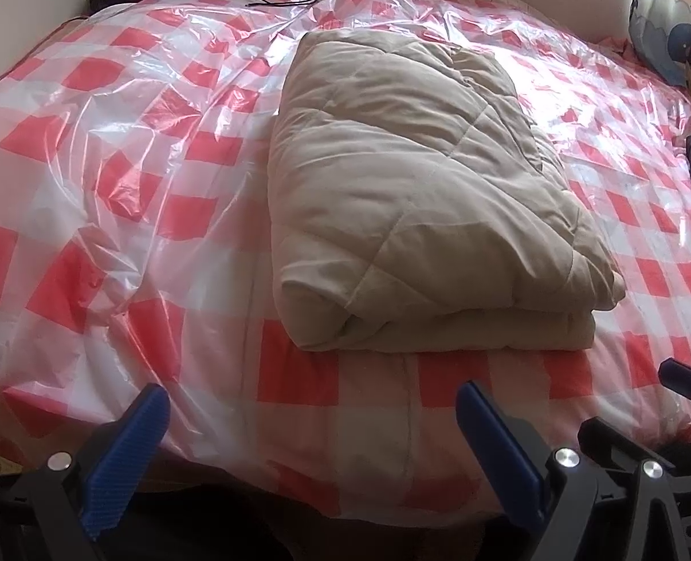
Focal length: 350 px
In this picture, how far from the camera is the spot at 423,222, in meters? It's about 0.172 meters away.
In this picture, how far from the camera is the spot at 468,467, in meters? It's about 0.198 meters away.
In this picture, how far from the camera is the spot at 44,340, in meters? It's about 0.174 meters away.
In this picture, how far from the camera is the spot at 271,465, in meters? It's about 0.193 meters away.
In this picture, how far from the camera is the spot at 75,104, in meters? It's about 0.221 meters away.
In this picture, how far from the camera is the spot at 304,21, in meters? It's about 0.552 meters away.
